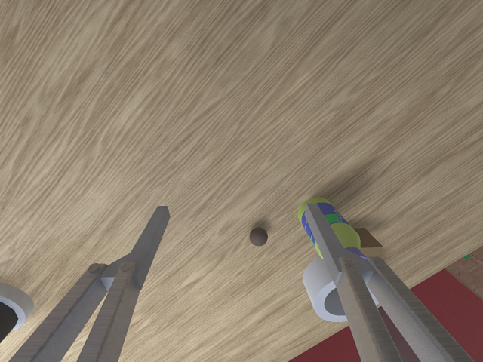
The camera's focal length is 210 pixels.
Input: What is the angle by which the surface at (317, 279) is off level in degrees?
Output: 90 degrees
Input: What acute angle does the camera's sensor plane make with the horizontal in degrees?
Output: 25 degrees
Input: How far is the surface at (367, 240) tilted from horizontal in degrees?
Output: 90 degrees
